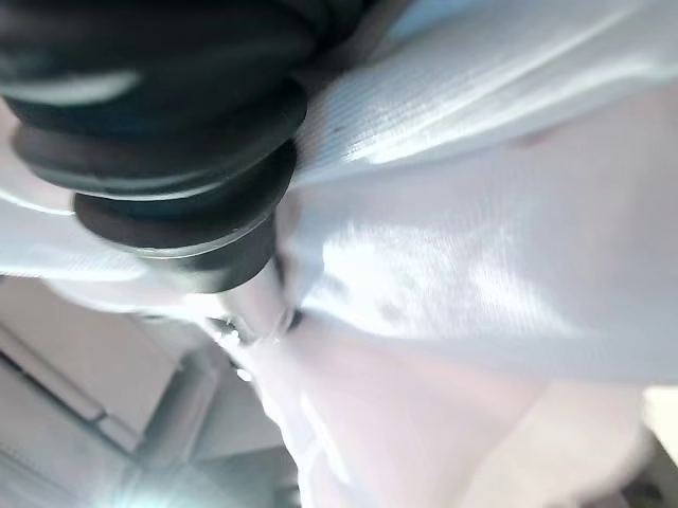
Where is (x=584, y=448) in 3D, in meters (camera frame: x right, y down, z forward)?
(0.128, 0.087, 0.163)

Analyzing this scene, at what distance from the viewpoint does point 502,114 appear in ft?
0.220

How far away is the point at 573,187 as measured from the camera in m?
0.079

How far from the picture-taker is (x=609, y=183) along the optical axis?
0.079 meters

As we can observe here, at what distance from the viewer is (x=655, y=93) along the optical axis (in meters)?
0.066

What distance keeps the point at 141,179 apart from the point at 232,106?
0.85 inches

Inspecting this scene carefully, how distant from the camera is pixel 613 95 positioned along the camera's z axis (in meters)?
0.066

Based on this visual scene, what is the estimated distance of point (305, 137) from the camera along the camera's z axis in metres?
0.070

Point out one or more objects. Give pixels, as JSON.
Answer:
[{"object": "folds", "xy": [457, 242]}]

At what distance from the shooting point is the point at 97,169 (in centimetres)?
6.2

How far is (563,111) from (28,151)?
10.5cm

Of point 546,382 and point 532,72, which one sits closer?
point 532,72

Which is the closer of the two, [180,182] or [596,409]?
[180,182]

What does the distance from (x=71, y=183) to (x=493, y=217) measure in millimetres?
89

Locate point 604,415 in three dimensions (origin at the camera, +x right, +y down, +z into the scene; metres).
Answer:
(0.132, 0.068, 0.157)

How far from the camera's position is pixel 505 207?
0.257ft

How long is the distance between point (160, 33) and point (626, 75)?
0.081 meters

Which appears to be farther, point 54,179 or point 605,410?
point 605,410
